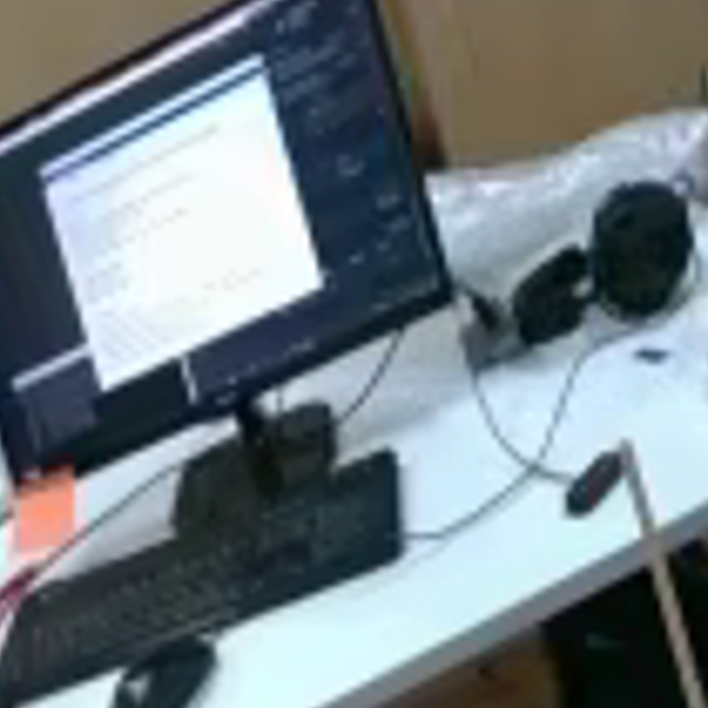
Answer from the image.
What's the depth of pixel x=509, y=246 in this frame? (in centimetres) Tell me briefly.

Pixel x=509, y=246 appears at a camera distance of 112.9 cm.

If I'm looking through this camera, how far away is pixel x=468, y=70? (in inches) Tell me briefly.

The depth of pixel x=468, y=70 is 103.1 in.

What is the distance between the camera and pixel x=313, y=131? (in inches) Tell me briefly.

From the viewpoint of this photo, pixel x=313, y=131 is 40.6 in away.

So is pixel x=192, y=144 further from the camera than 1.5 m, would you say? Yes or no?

No.

